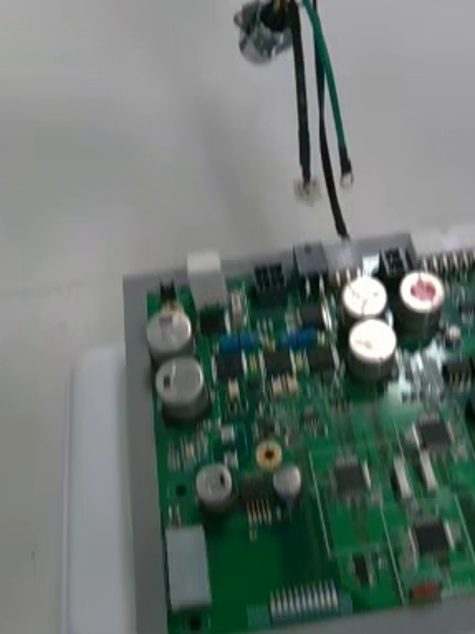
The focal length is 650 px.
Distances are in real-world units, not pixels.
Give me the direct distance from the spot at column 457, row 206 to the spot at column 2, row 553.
Around 39.1 centimeters, point to point.
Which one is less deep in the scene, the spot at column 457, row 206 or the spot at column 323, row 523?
The spot at column 323, row 523 is closest.
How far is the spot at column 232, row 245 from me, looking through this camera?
48.7 centimeters or so.
